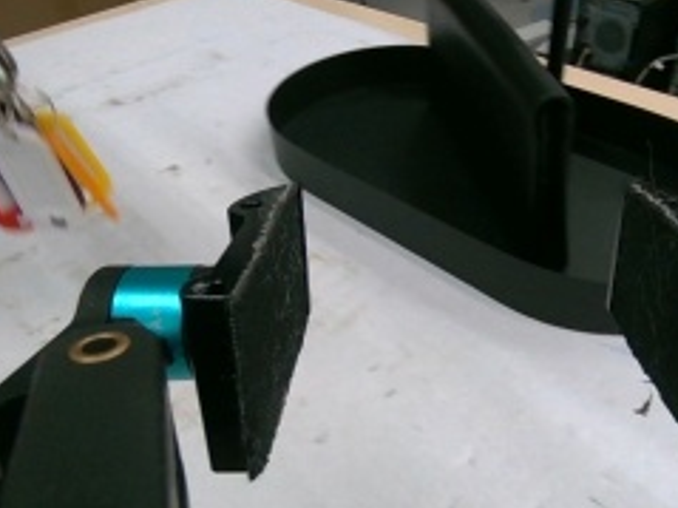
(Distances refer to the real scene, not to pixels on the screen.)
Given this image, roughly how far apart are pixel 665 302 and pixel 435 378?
16.2cm

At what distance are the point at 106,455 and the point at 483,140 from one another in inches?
11.30

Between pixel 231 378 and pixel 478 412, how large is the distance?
0.173m

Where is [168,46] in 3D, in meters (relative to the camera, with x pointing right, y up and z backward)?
(-0.146, 0.181, -0.560)

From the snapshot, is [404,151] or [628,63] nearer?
[404,151]

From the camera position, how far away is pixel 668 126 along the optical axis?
0.327 m

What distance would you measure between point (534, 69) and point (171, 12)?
0.486m

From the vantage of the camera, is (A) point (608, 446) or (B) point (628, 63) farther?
(B) point (628, 63)

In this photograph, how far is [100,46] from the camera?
573 millimetres

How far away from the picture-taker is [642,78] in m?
1.514

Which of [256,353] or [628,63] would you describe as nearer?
[256,353]

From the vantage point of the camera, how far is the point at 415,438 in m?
0.226

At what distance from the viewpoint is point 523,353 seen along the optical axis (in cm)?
25.1

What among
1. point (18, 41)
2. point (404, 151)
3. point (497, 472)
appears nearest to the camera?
point (497, 472)

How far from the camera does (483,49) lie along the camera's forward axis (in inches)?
11.18

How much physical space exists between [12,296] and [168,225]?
0.081m

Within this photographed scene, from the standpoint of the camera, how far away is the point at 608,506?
0.196 meters

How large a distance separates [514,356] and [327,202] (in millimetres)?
144

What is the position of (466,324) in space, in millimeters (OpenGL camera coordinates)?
(57, -31, -267)

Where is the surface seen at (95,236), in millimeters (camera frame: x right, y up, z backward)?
(-130, 9, -349)

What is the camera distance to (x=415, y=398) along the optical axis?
24.0 centimetres

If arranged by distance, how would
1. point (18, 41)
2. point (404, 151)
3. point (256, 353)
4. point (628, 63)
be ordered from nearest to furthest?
point (256, 353) → point (404, 151) → point (18, 41) → point (628, 63)

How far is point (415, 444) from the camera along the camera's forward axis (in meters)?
0.225
